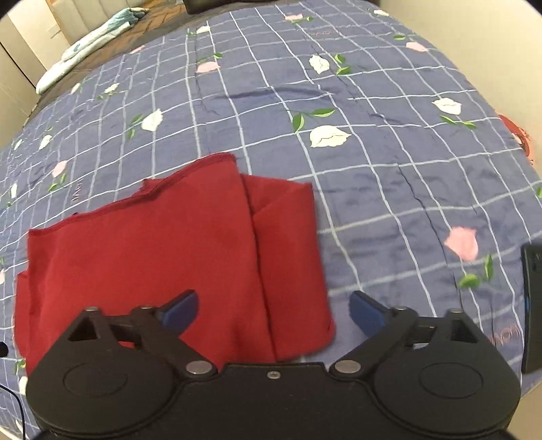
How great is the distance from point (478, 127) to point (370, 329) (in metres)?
0.383

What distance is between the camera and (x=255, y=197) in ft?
0.824

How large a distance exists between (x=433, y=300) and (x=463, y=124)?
0.895ft

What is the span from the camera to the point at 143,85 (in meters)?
0.405

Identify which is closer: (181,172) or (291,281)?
(291,281)

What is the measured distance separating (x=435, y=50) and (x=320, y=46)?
0.255m

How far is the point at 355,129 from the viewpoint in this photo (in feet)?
0.959

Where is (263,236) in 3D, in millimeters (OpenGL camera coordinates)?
(-9, -3, -227)

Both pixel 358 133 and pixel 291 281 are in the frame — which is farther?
pixel 358 133

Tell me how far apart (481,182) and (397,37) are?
0.365 metres

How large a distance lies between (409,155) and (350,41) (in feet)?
0.974

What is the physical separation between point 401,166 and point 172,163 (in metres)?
0.298

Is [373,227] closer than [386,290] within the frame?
No

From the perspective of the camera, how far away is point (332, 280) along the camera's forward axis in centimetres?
23.2

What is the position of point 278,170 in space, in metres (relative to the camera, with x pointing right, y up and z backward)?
(0.005, 0.073, -0.285)

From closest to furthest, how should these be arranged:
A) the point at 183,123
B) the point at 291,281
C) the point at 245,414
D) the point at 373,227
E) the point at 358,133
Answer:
the point at 245,414, the point at 291,281, the point at 373,227, the point at 358,133, the point at 183,123

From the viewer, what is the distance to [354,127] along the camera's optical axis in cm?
29.4

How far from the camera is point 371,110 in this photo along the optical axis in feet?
0.997

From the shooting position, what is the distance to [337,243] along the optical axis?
0.806 ft

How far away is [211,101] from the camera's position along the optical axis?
35.4 cm

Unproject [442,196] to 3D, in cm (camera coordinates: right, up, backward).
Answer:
(19.7, 4.3, -24.5)

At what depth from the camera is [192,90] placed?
36.9 cm

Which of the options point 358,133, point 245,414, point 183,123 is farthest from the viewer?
point 183,123
